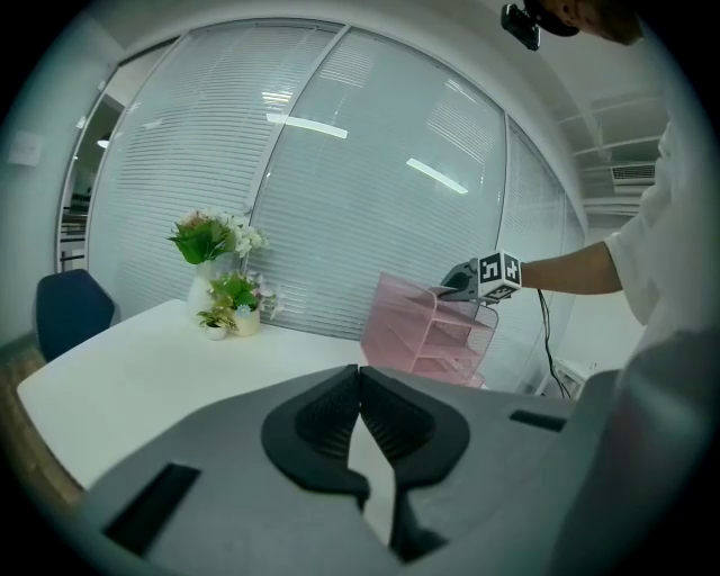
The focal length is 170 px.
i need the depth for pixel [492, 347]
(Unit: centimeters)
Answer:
about 92 centimeters
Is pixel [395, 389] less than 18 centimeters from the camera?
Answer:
yes
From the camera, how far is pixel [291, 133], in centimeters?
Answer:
about 47 centimeters
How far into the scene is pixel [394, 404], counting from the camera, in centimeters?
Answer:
about 7 centimeters
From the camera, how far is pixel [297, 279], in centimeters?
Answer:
about 58 centimeters
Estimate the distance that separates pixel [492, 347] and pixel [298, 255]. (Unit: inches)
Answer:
about 49 inches
